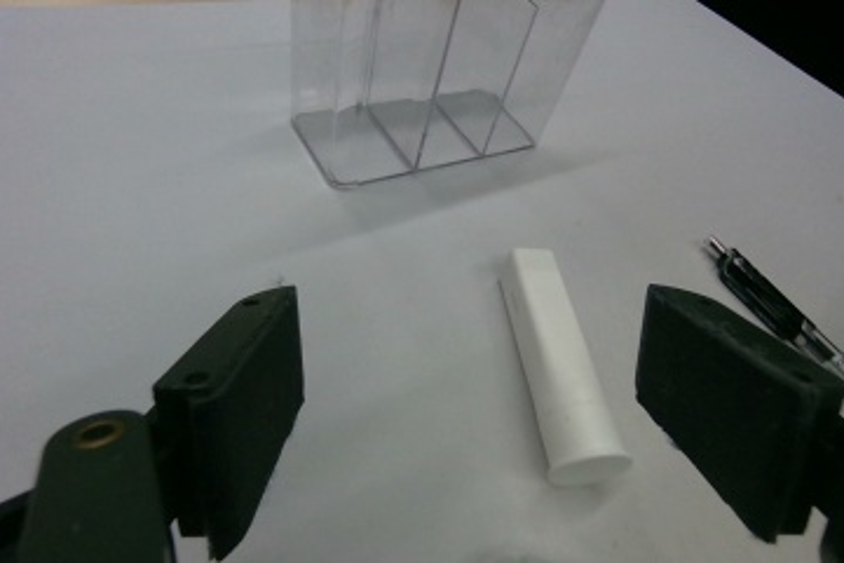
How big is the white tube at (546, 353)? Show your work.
Physical size ≈ 8.9 cm
Endpoints: (509, 254), (594, 483)
Size in the image = √((594 - 509)² + (483 - 254)²) = 244 px
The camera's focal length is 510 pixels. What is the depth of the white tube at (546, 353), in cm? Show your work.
Distance from the camera = focal length × physical size / size in the image = 510 × 8.9 / 244 = 18.6 cm
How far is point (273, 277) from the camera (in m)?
0.196
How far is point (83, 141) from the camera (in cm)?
21.9
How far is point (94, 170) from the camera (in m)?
0.210
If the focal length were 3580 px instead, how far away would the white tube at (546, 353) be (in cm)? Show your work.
Distance from the camera = focal length × physical size / size in the image = 3580 × 8.9 / 244 = 130.6 cm
